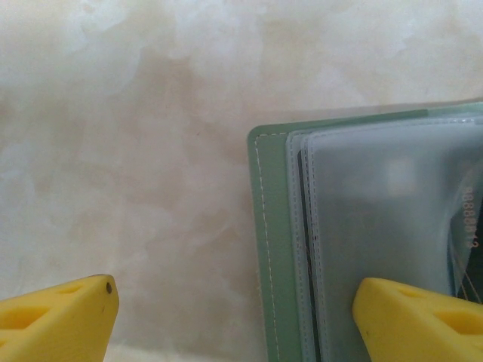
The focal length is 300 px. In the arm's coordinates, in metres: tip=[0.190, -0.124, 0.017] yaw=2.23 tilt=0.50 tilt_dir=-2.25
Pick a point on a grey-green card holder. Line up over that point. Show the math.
Grey-green card holder: pixel (270, 249)
Where the gripper would land: (243, 280)
Error right in the image ≈ 0.010 m
Error up in the image ≈ 0.014 m
Image right, in the arm's axes = (cos(yaw), sin(yaw)) = (cos(2.23), sin(2.23)) = (-0.612, 0.790)
Image up, in the arm's axes = (-sin(yaw), cos(yaw)) = (-0.790, -0.612)
Move = error right × image right + error up × image up = 0.010 × (-0.612, 0.790) + 0.014 × (-0.790, -0.612) = (-0.017, -0.001) m
Target = tip + move = (0.190, -0.124) + (-0.017, -0.001) = (0.173, -0.125) m
Length of the move = √((-0.017)² + (-0.001)²) = 0.017 m
Lined up to begin with (within 0.02 m)? 0.017 < 0.02, so yes
